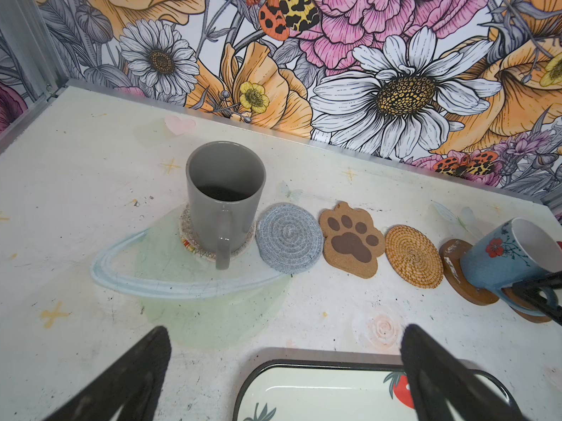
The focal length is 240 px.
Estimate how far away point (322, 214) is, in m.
0.402
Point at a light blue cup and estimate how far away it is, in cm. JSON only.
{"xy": [516, 254], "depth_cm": 32.2}
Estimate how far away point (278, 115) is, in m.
0.500
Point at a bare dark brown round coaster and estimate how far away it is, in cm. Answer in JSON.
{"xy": [455, 246], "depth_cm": 43.7}
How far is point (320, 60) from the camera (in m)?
0.414
